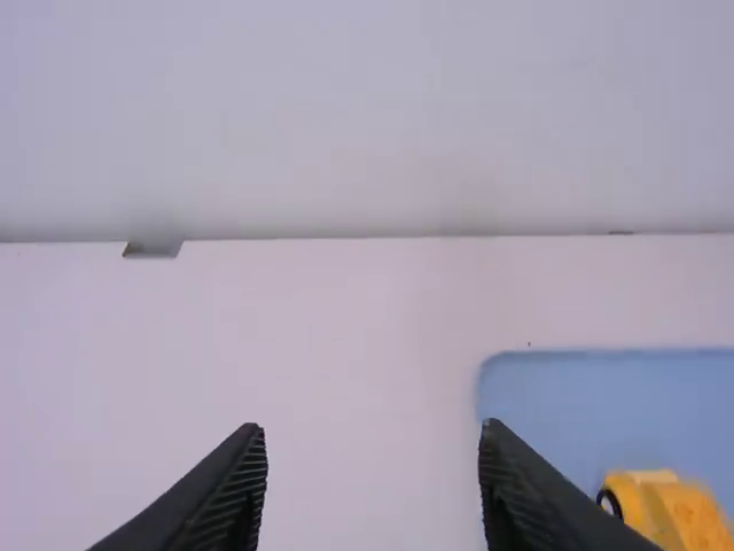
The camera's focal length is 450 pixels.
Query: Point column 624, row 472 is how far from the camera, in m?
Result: Point column 624, row 472 sits about 0.314 metres away.
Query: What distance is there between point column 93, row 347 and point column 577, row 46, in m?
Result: Around 0.539 metres, point to point.
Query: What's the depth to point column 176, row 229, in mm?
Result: The camera is 557 millimetres from point column 176, row 229.
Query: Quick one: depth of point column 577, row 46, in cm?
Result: The camera is 41.2 centimetres from point column 577, row 46.
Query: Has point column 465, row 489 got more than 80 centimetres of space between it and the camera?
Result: no
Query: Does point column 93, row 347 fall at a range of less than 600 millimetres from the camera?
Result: yes
